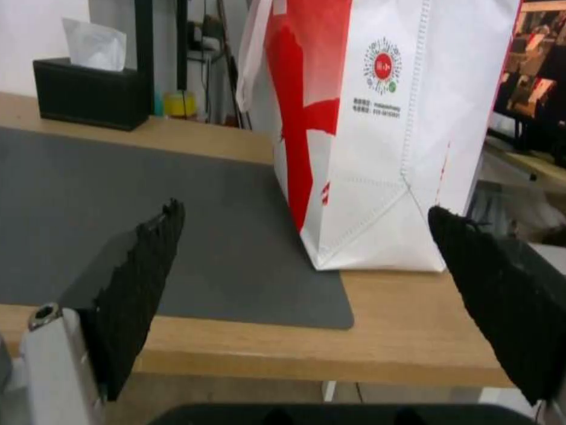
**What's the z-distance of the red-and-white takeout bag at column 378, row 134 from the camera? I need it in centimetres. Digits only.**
33.3

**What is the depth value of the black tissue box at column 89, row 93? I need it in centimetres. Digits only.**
64.8

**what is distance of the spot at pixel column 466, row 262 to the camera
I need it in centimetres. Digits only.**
10.1

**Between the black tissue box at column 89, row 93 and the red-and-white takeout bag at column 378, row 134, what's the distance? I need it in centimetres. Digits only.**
64.3

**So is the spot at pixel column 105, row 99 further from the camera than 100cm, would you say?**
No.

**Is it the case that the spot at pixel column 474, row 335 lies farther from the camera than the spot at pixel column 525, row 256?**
Yes.

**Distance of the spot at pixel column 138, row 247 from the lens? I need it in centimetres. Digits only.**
9.1

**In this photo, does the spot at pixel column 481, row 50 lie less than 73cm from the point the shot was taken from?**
Yes.

